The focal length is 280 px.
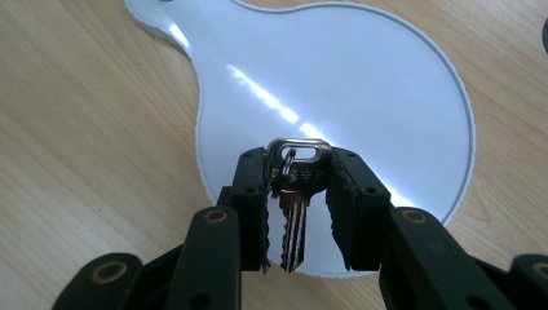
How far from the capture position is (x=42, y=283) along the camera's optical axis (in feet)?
0.601

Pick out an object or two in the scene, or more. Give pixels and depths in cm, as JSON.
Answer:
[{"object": "white tray", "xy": [361, 97], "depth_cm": 17.0}, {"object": "silver key", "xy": [295, 194], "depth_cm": 10.0}]

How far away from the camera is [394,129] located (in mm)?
169

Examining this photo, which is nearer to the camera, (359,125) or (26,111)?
(359,125)

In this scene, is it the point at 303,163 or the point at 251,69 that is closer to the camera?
the point at 303,163

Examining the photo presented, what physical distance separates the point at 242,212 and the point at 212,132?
4.06 inches

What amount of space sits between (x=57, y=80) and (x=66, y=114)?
2.5cm

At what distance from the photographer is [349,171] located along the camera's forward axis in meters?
0.087

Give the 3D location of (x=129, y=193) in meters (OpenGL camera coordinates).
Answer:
(-0.094, -0.025, -0.185)

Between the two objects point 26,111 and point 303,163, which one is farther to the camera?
point 26,111

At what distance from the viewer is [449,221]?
0.176 m

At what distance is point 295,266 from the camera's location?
0.095m

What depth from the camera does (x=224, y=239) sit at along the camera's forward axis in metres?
0.062

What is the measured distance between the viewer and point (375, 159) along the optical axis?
0.167 m

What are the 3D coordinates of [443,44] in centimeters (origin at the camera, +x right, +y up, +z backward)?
(11.3, 7.4, -18.4)

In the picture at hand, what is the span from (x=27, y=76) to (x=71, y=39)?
0.040 meters

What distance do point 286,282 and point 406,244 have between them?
132 mm

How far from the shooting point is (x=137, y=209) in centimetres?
18.4
